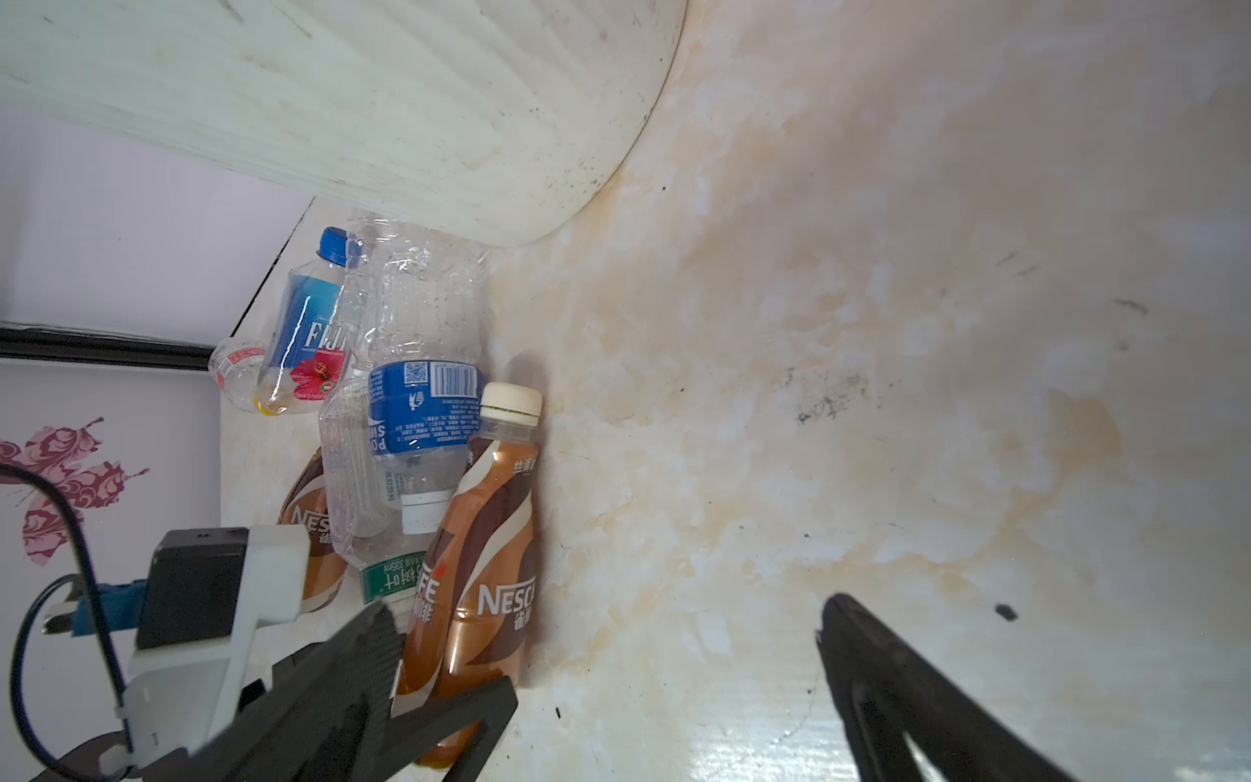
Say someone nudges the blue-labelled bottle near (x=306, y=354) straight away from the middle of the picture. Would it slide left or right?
left
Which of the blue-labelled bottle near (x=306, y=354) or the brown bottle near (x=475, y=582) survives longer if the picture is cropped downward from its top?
the brown bottle
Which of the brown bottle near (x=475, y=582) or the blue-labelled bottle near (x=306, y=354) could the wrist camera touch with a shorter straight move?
the brown bottle
